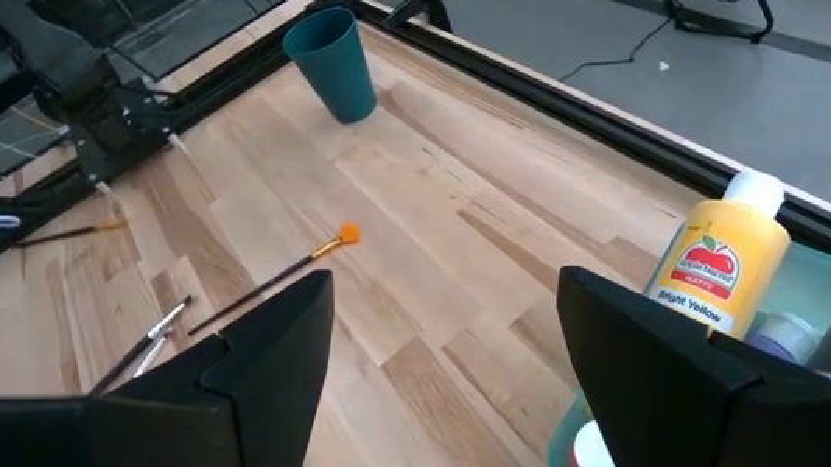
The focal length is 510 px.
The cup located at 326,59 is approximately 66 millimetres in width.
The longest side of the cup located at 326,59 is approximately 121 millimetres.
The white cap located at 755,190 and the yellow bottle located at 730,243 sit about 41 millimetres from each other.
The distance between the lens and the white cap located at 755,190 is 276 millimetres.
